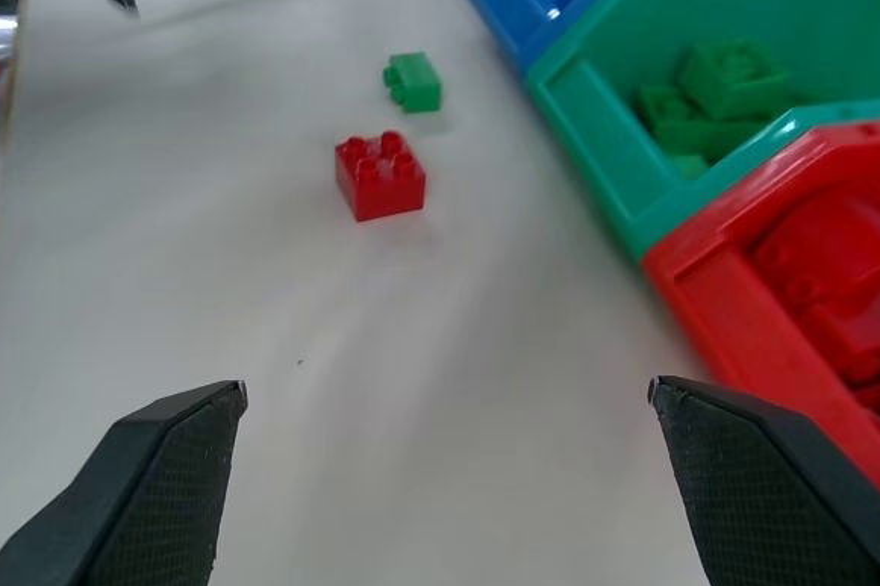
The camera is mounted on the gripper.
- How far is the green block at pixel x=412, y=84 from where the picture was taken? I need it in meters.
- 0.303 meters.
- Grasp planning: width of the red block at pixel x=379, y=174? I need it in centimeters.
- 3.8 centimeters.
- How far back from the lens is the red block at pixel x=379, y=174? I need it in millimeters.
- 256 millimeters.
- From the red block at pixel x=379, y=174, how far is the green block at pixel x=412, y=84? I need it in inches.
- 3.0 inches.
